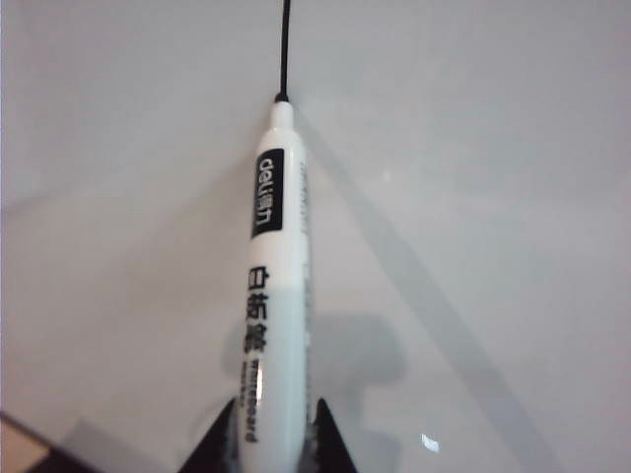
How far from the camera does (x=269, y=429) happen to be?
0.281 feet

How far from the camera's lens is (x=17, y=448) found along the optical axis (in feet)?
1.472

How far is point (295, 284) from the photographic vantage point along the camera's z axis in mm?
109

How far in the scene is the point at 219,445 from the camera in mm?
81

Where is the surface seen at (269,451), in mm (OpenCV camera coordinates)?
(-9, 39, 81)

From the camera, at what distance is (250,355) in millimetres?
97

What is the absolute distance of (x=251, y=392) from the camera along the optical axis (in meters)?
0.093

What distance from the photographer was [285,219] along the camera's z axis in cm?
11.8

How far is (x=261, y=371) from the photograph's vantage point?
95mm

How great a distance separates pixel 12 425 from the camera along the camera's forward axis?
1.505ft
